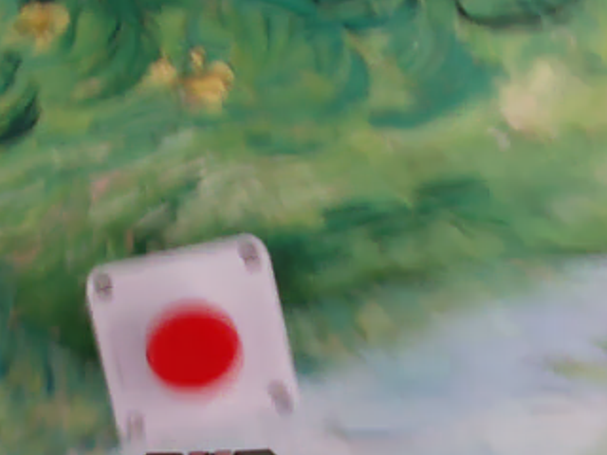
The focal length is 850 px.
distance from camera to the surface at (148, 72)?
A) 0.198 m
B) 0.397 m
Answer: B
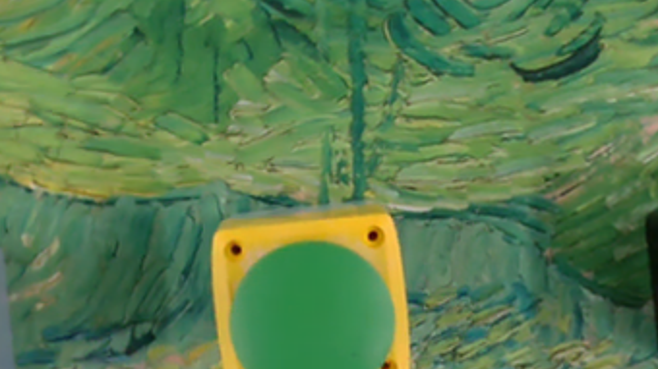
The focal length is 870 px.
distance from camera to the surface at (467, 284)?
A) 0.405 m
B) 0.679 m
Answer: A
